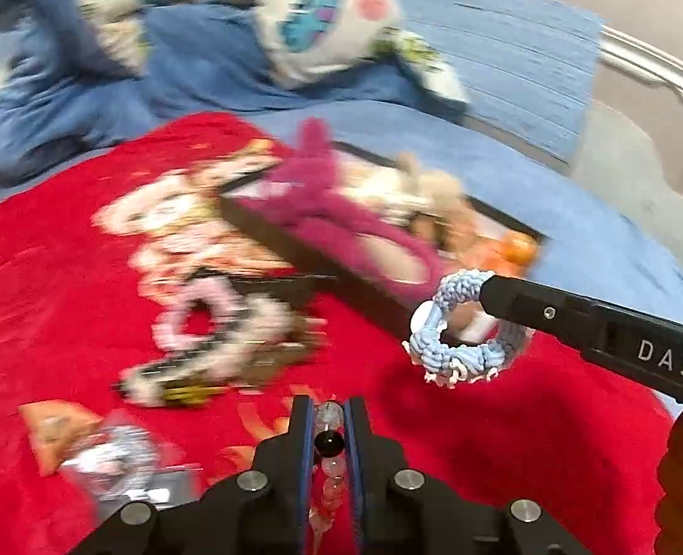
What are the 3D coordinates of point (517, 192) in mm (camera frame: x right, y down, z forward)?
(284, -140, 558)

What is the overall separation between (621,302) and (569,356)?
0.532 feet

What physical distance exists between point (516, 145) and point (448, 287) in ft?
2.81

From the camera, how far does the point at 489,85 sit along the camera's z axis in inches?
33.35

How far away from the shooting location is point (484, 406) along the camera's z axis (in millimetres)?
257

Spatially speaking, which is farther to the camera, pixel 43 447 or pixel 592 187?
pixel 592 187

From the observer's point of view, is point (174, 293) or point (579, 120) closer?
point (174, 293)

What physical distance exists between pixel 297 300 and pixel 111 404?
16.2cm

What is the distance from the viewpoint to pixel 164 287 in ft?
1.07

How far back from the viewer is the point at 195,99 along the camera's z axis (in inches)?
28.03

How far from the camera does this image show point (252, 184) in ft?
1.42

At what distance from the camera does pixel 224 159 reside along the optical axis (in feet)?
1.78

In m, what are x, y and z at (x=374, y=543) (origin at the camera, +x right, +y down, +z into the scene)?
(0.007, 0.053, 0.062)

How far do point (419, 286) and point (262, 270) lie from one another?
0.507 ft

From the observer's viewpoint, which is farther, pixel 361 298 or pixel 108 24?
pixel 108 24

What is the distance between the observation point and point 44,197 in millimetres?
459

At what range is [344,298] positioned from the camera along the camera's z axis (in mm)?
329
